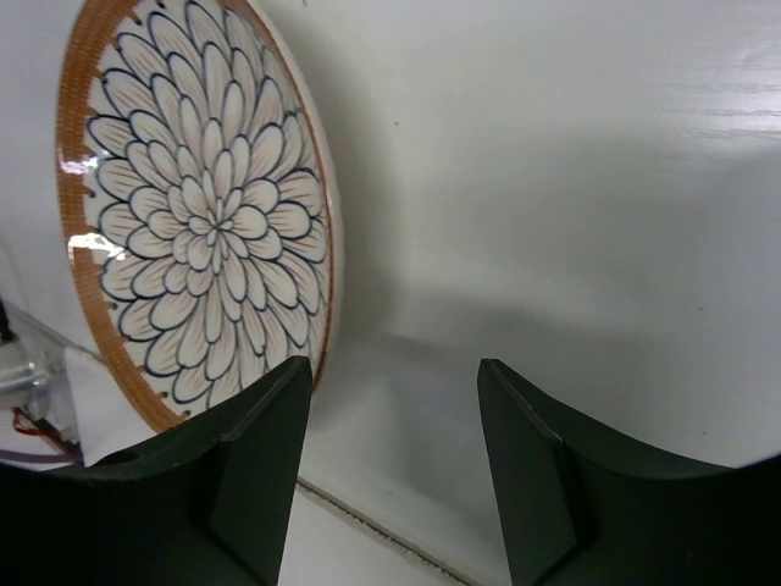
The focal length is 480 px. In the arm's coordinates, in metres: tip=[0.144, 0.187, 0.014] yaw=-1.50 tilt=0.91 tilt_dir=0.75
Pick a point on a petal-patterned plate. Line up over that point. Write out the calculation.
Petal-patterned plate: at (197, 180)
Spot straight below the gripper: (434, 350)
Gap right in the picture ≈ -0.123 m
Gap up in the picture ≈ 0.062 m
Picture right, in the arm's axes = (cos(yaw), sin(yaw)) = (cos(-1.50), sin(-1.50)) = (0.071, -0.997)
Picture up, in the arm's axes = (-sin(yaw), cos(yaw)) = (0.997, 0.071)
Move = gap right * picture right + gap up * picture up = -0.123 * (0.071, -0.997) + 0.062 * (0.997, 0.071) = (0.053, 0.127) m
New position = tip + move = (0.144, 0.187) + (0.053, 0.127) = (0.197, 0.314) m
Length of the move = sqrt(0.053^2 + 0.127^2) = 0.138 m
Lined up before the move (within 0.02 m)? 0.138 >= 0.02, so no
